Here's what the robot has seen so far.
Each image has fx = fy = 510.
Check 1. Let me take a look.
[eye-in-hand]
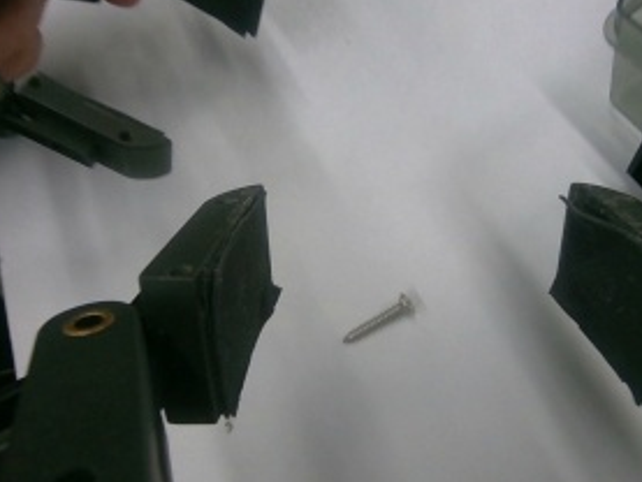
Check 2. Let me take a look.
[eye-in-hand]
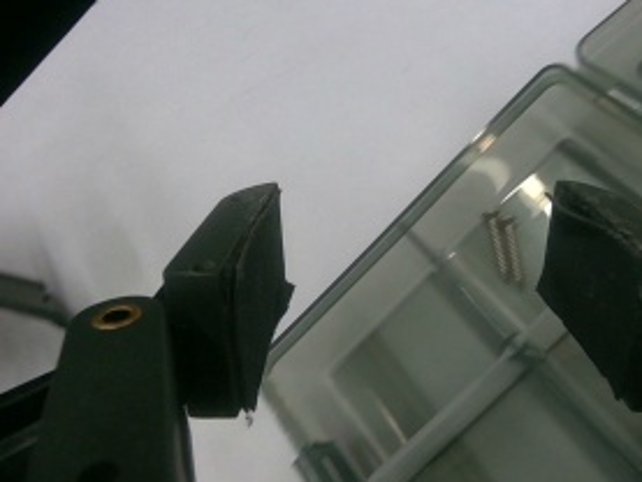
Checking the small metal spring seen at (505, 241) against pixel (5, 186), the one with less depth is the small metal spring seen at (505, 241).
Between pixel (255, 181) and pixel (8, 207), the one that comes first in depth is pixel (255, 181).
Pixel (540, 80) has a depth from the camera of 14.0 cm.
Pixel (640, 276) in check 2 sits 6.9 cm from the camera.
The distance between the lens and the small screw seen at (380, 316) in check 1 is 15.4 cm.
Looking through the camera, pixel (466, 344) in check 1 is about 14.1 cm away.
